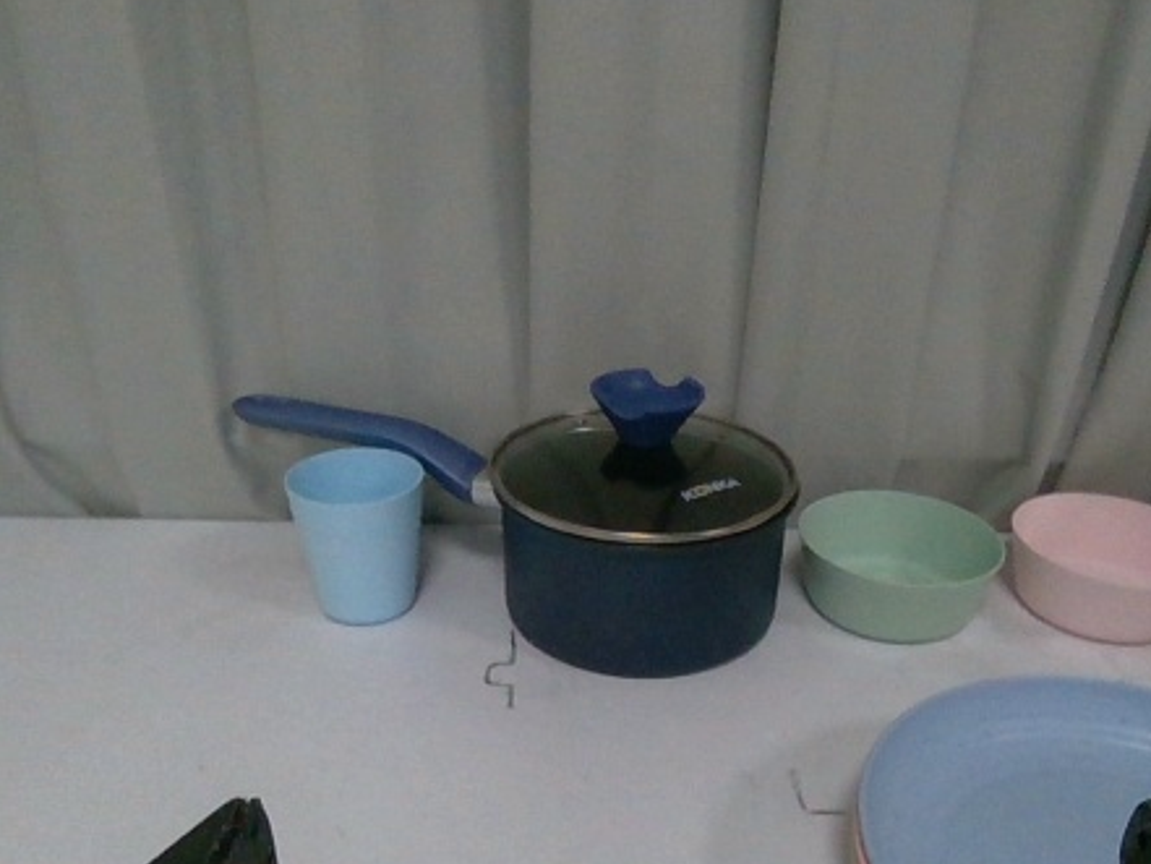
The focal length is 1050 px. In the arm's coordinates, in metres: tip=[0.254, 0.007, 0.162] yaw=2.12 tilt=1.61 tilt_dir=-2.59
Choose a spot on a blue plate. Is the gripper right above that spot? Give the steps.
Blue plate: at (995, 797)
Where the gripper would land: below the picture
Gap right in the picture ~ 0.187 m
Gap up in the picture ~ 0.291 m
Picture right, in the arm's axes = (cos(yaw), sin(yaw)) = (cos(2.12), sin(2.12)) = (-0.522, 0.853)
Picture up, in the arm's axes = (-sin(yaw), cos(yaw)) = (-0.853, -0.522)
Move = gap right * picture right + gap up * picture up = 0.187 * (-0.522, 0.853) + 0.291 * (-0.853, -0.522) = (-0.346, 0.008) m
New position = tip + move = (0.254, 0.007) + (-0.346, 0.008) = (-0.092, 0.015) m
Length of the move = sqrt((-0.346)**2 + 0.008**2) = 0.346 m
Lined up (within 0.02 m)? 0.346 >= 0.02, so no
